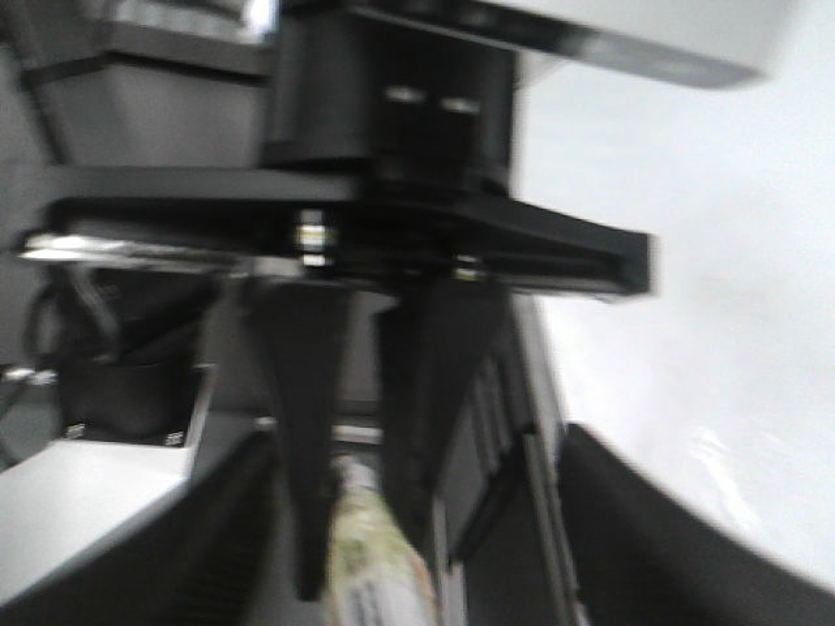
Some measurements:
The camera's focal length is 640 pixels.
| sideways move to the marker near (372, 562) | left 0.010 m |
| Wrist camera up/down from the gripper axis toward the marker near (372, 562) | down |
| the marker near (372, 562) depth value | 0.115 m |
